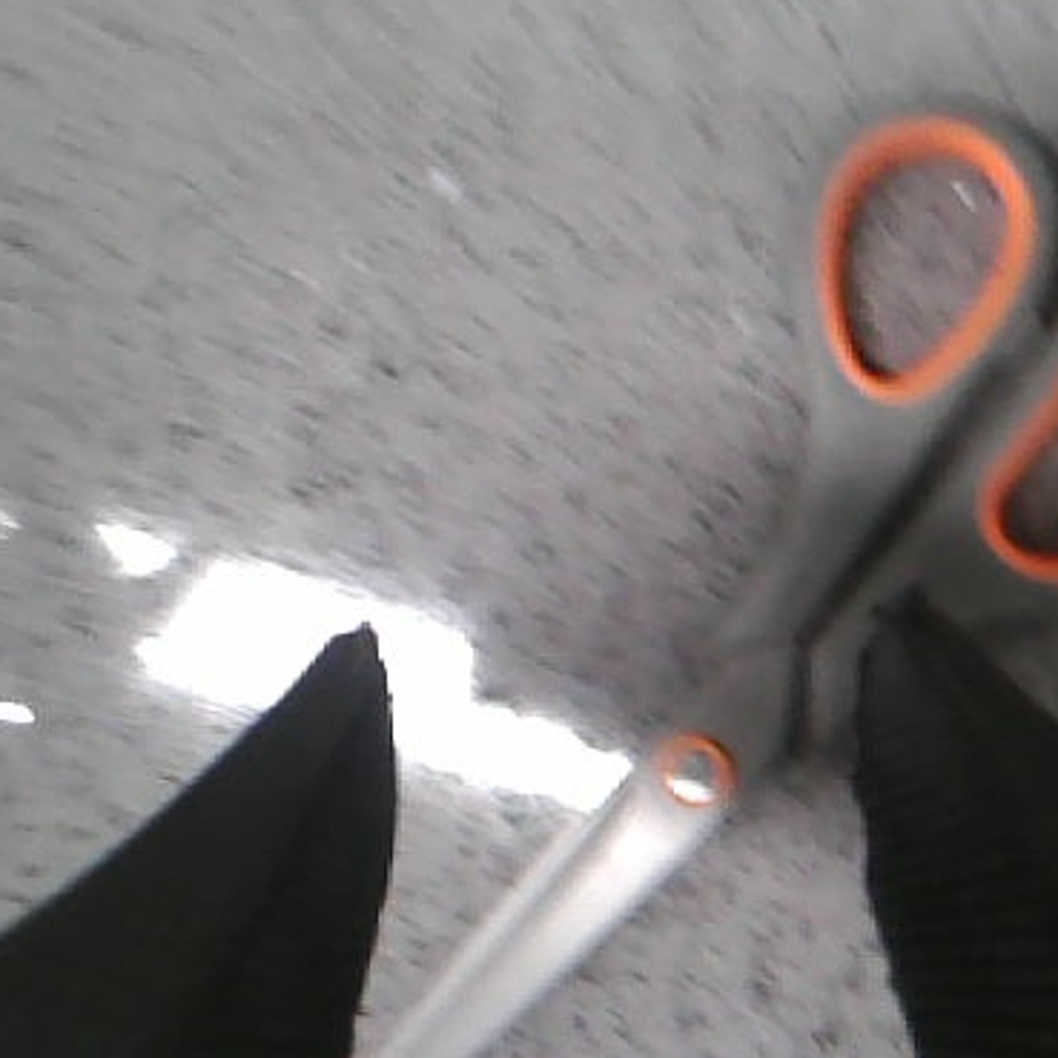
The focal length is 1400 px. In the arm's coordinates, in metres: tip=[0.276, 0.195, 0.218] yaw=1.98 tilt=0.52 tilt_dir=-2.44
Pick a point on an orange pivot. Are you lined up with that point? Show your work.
Orange pivot: pixel (692, 769)
Going straight down, the gripper lands at: (746, 634)
Error right in the picture ≈ -0.008 m
Error up in the picture ≈ -0.019 m
Picture right, in the arm's axes = (cos(yaw), sin(yaw)) = (cos(1.98), sin(1.98)) = (-0.398, 0.917)
Picture up, in the arm's axes = (-sin(yaw), cos(yaw)) = (-0.917, -0.398)
Move = error right × picture right + error up × picture up = -0.008 × (-0.398, 0.917) + (-0.019) × (-0.917, -0.398) = (0.021, 0.000) m
New position = tip + move = (0.276, 0.195) + (0.021, 0.000) = (0.297, 0.195) m
Length of the move = √(0.021² + 0.000²) = 0.021 m
Lined up (within 0.02 m)? 0.021 ≥ 0.02, so no
